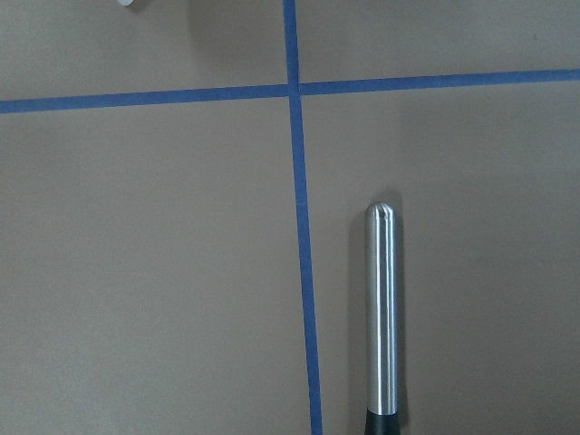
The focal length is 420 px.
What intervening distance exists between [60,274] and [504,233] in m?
0.374

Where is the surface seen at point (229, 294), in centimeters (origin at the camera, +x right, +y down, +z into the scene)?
(-5.1, 6.3, 35.4)

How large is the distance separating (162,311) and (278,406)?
12.9 centimetres

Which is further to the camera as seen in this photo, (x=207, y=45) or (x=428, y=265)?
(x=428, y=265)

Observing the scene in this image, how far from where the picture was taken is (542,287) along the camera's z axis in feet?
1.211

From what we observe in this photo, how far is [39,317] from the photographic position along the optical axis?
1.136 ft

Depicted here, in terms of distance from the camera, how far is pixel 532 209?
363 mm

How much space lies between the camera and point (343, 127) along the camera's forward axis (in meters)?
0.348

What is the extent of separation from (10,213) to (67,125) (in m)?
0.085

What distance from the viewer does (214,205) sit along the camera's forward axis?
347 millimetres

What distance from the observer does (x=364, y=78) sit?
0.346 m

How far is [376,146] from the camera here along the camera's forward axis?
1.151 ft

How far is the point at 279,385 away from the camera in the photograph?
36.2 cm

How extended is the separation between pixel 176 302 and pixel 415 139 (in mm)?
242

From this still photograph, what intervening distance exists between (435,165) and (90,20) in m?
0.302

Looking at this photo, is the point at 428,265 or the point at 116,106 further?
the point at 428,265

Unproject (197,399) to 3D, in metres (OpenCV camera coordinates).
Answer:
(-0.080, 0.153, 0.360)

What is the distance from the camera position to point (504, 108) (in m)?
0.354

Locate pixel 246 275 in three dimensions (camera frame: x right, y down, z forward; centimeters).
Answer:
(-3.7, 4.6, 35.3)

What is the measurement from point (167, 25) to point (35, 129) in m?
0.133
